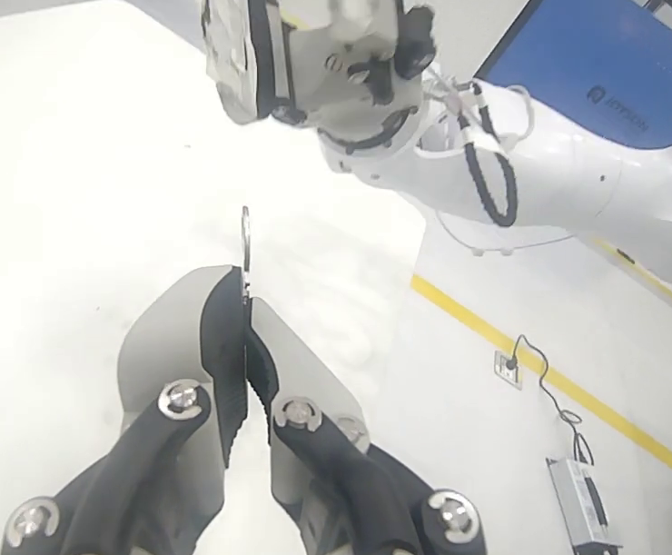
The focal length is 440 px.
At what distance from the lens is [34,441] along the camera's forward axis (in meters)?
0.230

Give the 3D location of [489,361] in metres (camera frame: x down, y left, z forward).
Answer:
(0.312, -0.566, 1.709)

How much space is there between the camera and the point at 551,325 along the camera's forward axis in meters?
2.127

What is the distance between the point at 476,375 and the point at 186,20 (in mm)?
2381

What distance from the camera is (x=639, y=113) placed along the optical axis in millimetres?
2869

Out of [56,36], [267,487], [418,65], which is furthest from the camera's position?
[56,36]

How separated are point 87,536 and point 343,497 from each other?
45mm

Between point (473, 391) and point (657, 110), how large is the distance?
2350 mm

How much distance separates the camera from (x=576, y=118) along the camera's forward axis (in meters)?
2.979

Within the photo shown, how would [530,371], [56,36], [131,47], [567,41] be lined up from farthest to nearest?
1. [567,41]
2. [530,371]
3. [131,47]
4. [56,36]

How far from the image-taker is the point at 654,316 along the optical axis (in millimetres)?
2891

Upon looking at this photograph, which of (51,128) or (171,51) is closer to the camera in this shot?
(51,128)

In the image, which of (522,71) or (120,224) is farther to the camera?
(522,71)

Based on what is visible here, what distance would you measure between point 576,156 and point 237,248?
293 millimetres

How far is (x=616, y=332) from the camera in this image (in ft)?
8.000

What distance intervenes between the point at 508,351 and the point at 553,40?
2.008 meters

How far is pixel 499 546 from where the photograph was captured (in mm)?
1196

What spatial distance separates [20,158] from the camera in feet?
1.165

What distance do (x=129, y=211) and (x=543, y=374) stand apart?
5.946 feet

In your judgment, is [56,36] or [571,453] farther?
[571,453]

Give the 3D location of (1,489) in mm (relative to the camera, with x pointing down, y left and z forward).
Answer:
(119, 186, 205)

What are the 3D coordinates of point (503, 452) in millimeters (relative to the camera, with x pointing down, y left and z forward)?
(553, -526, 1430)

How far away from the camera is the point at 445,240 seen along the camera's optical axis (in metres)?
2.151
